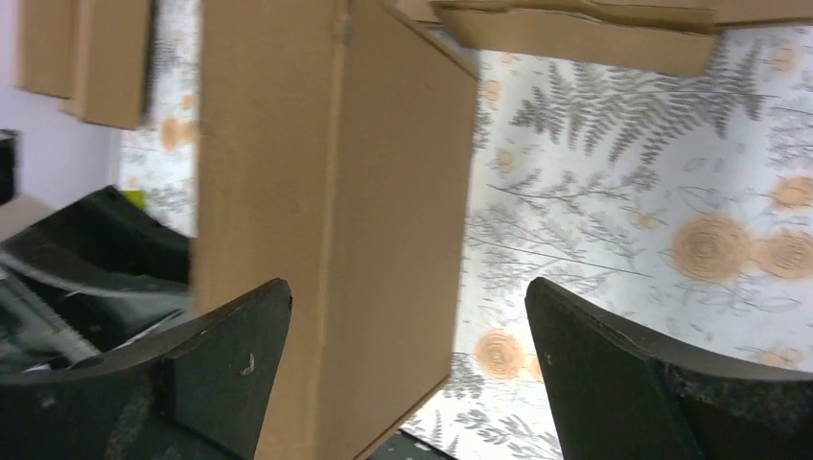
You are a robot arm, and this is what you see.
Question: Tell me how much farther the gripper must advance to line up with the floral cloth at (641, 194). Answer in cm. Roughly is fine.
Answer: 13 cm

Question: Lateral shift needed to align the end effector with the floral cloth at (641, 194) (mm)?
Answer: right 163 mm

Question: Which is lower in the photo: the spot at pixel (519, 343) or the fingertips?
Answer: the spot at pixel (519, 343)

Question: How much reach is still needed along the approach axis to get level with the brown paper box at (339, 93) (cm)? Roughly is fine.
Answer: 10 cm

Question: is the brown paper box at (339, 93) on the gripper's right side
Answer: no

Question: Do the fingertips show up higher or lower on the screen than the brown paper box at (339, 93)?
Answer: lower

